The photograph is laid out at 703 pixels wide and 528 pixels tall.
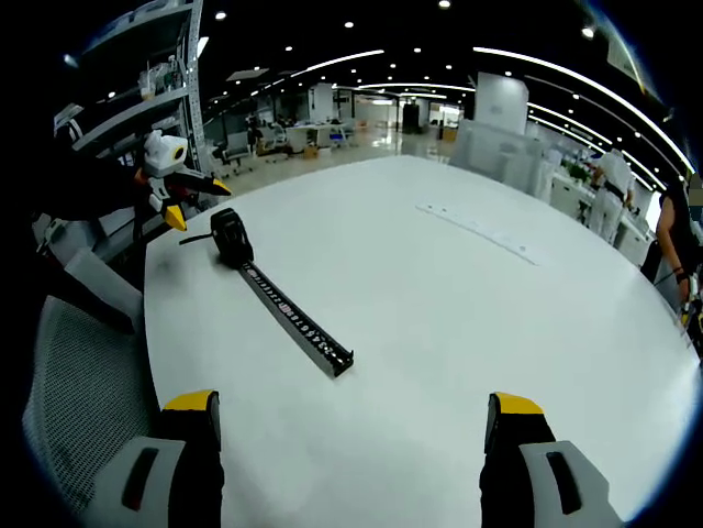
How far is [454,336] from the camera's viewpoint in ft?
0.793

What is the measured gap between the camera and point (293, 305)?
0.266m

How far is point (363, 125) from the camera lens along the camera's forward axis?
4842 mm

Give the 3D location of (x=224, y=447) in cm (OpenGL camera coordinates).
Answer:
(-11.8, -15.0, -14.6)

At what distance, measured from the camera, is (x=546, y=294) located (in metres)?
0.284

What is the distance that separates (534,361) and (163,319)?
1.647 ft

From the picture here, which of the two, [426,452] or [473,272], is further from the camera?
[473,272]

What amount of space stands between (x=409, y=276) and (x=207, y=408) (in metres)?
0.283

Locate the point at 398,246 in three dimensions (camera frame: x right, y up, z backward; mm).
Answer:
(69, 56, -369)

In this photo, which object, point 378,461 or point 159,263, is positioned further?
point 159,263

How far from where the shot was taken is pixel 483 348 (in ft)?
0.744

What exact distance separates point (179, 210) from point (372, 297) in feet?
1.014

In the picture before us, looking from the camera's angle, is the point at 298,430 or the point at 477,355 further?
the point at 477,355

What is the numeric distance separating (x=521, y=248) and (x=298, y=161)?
162.64 inches

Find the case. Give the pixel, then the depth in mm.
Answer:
(231, 235), 324 mm

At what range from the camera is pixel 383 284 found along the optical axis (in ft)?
1.001

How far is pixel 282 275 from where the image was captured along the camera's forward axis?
1.046 feet

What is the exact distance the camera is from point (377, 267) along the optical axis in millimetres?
329

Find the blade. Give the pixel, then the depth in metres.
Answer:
[296,319], 0.251 metres
